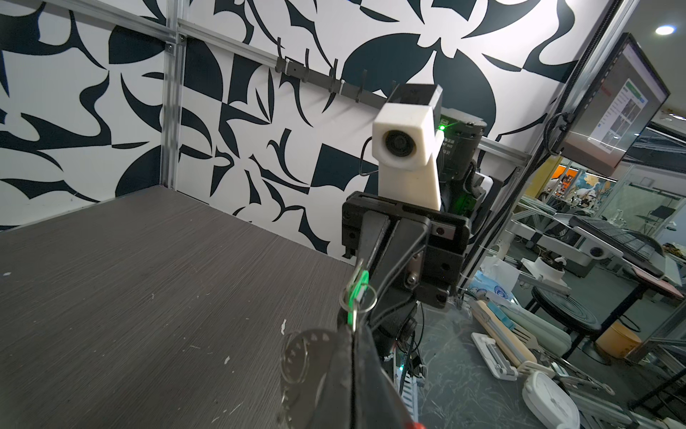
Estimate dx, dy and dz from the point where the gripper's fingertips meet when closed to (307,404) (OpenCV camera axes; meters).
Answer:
(-0.018, 0.028, 0.008)

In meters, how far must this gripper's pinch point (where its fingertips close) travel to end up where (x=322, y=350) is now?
0.019

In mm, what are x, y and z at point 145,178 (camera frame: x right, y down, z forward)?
(-649, -78, 753)

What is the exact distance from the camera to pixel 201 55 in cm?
69.5

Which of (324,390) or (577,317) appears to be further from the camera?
(577,317)

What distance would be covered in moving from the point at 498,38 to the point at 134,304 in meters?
0.931

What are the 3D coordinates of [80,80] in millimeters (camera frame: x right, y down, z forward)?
(-596, -254, 524)

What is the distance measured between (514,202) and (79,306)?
932mm

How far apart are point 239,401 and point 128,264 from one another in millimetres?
356

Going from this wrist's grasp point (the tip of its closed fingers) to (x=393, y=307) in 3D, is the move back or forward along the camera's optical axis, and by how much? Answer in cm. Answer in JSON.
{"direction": "forward", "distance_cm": 7.1}

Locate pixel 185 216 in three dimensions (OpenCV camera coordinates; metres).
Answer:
(-0.475, 0.031, 0.681)

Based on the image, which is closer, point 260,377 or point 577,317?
point 260,377

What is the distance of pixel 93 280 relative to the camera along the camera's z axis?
43.6cm

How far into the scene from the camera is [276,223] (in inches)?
32.44

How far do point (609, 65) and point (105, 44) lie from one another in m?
1.047

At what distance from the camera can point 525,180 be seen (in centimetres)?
62.4

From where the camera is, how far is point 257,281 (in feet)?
1.844

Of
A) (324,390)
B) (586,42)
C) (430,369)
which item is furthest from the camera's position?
(586,42)

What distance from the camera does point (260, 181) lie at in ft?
2.577

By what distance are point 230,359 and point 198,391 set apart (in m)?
0.057

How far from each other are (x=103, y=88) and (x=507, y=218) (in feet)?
3.505

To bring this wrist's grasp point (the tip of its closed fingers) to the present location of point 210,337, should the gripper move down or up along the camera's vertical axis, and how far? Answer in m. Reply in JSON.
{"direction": "down", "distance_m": 0.166}

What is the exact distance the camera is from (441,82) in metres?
0.625

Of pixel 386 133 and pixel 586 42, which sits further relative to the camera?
pixel 586 42

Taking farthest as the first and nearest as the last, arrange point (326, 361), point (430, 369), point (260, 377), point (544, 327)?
point (544, 327), point (430, 369), point (260, 377), point (326, 361)

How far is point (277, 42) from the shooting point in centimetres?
64.7

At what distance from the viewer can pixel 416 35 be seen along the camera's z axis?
602 millimetres
